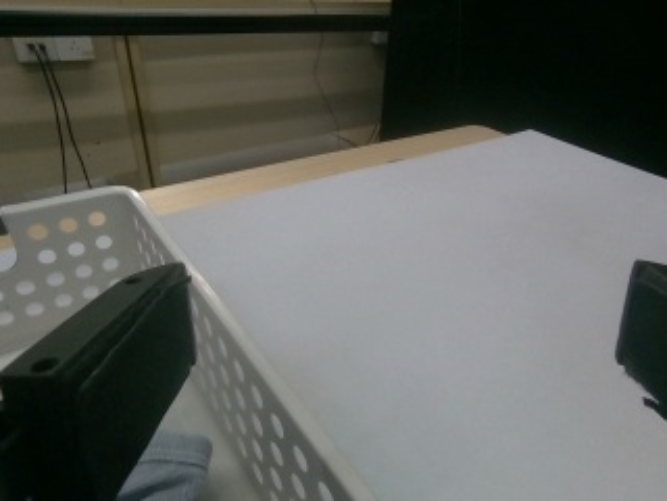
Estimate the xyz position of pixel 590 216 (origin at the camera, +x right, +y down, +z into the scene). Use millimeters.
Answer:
(273, -36, 463)

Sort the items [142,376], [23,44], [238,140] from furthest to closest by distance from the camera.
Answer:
[238,140]
[23,44]
[142,376]

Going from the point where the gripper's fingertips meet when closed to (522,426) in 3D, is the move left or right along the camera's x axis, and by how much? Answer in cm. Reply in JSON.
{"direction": "right", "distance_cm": 8.9}

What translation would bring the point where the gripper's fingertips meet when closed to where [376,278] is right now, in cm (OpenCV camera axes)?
(1.8, 1.5, 24.1)

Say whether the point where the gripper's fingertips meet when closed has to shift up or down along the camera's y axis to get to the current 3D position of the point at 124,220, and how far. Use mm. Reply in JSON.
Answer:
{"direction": "up", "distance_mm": 26}

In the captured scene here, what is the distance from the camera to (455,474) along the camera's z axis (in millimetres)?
220

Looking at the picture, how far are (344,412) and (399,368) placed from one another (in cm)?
4.7

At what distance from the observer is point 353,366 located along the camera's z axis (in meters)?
0.278

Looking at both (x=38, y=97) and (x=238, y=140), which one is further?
(x=238, y=140)

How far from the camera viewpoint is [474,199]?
18.89 inches

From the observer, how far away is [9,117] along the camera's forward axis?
47.72 inches

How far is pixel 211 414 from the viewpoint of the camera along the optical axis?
0.235 metres

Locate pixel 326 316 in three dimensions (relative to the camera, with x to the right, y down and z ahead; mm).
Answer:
(-4, 45, 314)

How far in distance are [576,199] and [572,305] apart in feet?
0.679

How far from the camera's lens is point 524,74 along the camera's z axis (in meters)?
0.967

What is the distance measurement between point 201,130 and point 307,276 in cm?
132.8

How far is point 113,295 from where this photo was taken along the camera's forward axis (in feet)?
0.262

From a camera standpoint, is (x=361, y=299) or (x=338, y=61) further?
(x=338, y=61)

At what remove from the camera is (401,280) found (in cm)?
35.3

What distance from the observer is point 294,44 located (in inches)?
62.33

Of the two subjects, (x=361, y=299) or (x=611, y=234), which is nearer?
(x=361, y=299)

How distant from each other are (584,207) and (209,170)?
1371 mm

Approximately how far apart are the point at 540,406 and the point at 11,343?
0.310 meters

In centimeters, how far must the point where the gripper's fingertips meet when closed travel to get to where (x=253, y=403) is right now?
9.2

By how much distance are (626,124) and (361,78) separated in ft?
3.955

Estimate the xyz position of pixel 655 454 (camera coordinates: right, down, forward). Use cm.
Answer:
(17.4, 11.0, 23.2)

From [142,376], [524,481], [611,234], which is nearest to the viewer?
[142,376]
